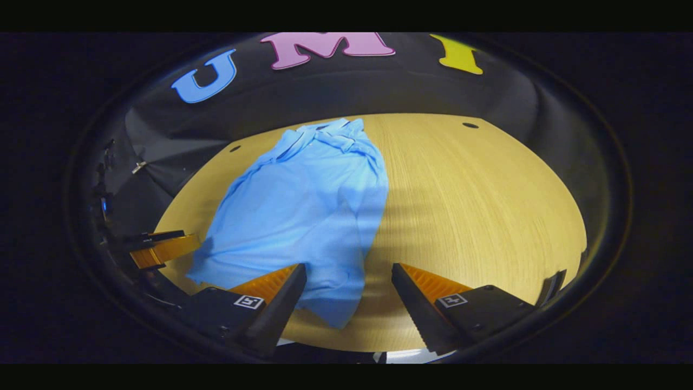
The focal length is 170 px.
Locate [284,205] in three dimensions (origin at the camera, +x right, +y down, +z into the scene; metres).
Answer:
(-0.106, -0.006, 0.265)

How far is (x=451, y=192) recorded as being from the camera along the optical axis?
0.708ft

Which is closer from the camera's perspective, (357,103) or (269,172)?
(269,172)

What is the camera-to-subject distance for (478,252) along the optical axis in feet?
0.475

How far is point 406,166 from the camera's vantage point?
27.6 cm

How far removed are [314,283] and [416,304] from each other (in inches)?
4.49

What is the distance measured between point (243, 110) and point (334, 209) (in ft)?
2.284

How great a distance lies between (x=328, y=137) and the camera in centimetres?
40.0

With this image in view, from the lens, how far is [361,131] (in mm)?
407

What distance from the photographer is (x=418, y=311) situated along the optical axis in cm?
7.5

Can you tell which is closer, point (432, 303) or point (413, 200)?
point (432, 303)

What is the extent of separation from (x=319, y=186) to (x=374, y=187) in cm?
9.6

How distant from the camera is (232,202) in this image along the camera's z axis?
293mm

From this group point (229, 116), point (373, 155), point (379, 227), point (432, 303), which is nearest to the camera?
point (432, 303)

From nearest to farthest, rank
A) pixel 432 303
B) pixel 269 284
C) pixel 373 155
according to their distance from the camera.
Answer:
pixel 432 303 → pixel 269 284 → pixel 373 155

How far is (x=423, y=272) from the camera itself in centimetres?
12.0

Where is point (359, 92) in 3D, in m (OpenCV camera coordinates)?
(0.044, -0.465, 0.429)

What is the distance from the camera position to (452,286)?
0.278 ft

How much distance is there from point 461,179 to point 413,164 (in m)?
0.097

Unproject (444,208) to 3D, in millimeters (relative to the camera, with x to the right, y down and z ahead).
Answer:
(139, 0, 202)

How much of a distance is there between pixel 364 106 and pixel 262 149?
41.6 centimetres

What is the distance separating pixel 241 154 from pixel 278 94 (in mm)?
310
